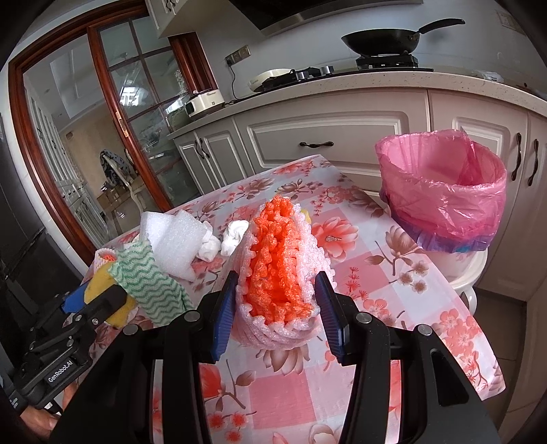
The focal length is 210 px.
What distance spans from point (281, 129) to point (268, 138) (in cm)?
8.2

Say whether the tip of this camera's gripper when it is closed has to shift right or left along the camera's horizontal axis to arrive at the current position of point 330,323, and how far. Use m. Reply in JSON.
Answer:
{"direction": "right", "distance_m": 0.023}

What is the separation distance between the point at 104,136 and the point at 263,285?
6.269 metres

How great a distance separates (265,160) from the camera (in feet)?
2.847

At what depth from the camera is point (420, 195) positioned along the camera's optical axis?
0.702ft

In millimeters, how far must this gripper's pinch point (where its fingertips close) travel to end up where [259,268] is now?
30

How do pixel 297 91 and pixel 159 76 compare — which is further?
pixel 159 76

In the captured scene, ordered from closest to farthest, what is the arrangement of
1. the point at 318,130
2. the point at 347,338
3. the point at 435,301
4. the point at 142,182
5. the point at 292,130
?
the point at 347,338 < the point at 435,301 < the point at 318,130 < the point at 292,130 < the point at 142,182

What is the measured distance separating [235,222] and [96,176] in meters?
5.725

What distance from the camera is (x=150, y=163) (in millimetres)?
1374

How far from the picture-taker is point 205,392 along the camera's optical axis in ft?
0.522

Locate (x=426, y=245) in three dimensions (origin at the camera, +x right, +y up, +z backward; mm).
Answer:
(212, -28, -239)

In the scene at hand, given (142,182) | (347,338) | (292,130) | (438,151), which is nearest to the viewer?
(347,338)

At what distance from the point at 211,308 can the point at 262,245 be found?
1.75 inches

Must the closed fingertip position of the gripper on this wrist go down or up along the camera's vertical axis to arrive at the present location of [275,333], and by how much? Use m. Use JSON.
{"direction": "down", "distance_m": 0.018}

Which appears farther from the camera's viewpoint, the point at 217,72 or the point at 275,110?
the point at 217,72

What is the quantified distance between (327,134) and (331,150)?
0.187 ft

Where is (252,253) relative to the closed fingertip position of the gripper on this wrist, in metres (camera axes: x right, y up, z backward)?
(-0.013, 0.022, 0.018)

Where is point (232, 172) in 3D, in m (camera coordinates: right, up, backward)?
(-0.226, 0.284, -1.086)

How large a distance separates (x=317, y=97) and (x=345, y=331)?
61.8 cm

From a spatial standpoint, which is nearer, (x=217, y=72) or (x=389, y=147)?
(x=389, y=147)

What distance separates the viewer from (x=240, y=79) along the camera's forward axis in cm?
127.0

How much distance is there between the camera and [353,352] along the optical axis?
0.204 ft

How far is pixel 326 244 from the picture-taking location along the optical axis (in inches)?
10.98

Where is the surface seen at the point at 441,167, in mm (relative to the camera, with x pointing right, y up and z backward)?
(352, 123, -329)

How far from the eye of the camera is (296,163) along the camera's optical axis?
1.747 ft

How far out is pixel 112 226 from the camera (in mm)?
2901
